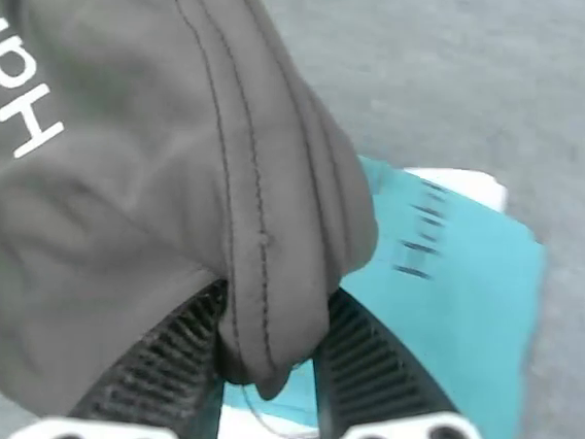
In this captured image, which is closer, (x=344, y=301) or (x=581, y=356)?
(x=344, y=301)

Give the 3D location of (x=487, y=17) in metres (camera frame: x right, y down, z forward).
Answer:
(0.126, -0.130, 0.298)

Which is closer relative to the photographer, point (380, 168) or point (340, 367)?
point (340, 367)

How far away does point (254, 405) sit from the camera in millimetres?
239

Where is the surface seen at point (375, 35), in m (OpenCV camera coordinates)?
(0.053, -0.117, 0.296)

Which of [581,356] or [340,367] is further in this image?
[581,356]

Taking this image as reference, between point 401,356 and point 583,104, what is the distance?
27.7 centimetres

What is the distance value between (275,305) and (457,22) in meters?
0.26

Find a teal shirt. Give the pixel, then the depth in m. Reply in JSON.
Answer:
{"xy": [449, 279], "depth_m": 0.227}

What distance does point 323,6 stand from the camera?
29.7 cm

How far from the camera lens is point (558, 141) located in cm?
29.2

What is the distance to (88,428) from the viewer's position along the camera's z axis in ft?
0.25

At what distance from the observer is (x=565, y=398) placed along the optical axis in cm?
27.8

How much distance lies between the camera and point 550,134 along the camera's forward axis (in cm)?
29.2

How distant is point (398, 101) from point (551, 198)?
0.378 feet

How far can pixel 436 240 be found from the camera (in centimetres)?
22.7

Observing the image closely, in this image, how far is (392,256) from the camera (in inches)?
8.72

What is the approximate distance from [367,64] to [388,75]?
1.5cm
